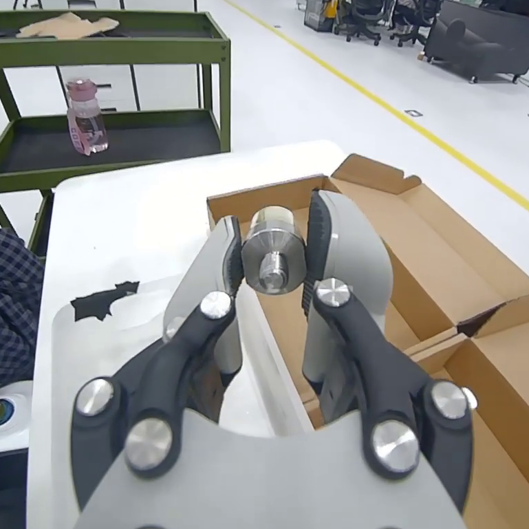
How long is it, the bottle at pixel (88, 134)? In mm, please. Reply in plain English. About 215mm.
how wide the bottle at pixel (88, 134) is? In mm, please. Reply in plain English. I'd put it at 91mm.
